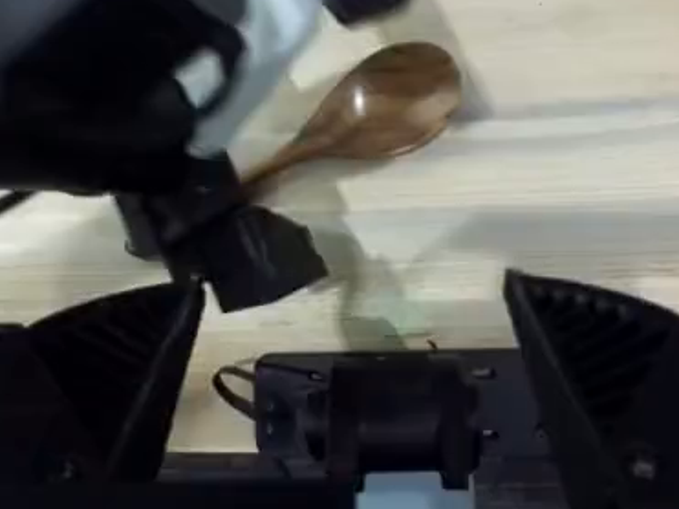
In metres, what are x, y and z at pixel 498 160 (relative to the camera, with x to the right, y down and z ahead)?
(0.107, -0.064, 0.447)

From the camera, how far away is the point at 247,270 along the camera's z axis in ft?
1.047

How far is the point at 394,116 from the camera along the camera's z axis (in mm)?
425

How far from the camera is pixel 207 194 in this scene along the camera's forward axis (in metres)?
0.298

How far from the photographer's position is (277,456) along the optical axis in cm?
45.0

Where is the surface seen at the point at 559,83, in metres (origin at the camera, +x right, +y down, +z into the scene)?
(0.146, -0.114, 0.441)

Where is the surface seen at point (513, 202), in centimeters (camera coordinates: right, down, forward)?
(11.6, -3.5, 44.7)

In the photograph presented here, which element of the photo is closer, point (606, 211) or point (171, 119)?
point (171, 119)

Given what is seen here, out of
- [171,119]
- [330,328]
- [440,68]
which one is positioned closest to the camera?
[171,119]

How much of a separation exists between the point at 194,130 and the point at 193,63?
0.151 ft

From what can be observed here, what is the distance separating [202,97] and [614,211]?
31.0cm

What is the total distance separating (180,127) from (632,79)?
0.322 metres

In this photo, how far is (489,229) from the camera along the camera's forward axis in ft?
1.474

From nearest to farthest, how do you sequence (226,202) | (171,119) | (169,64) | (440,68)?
(169,64), (171,119), (226,202), (440,68)

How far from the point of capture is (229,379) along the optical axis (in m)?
0.471

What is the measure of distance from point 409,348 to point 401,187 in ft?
0.360

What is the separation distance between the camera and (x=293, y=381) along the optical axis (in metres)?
0.449

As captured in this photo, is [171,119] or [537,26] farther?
[537,26]

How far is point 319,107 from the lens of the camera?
44.4 cm

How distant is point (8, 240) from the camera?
1.587ft

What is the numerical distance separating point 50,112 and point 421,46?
0.282m

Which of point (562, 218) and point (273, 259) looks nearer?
point (273, 259)

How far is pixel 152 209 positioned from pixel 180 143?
0.167 feet
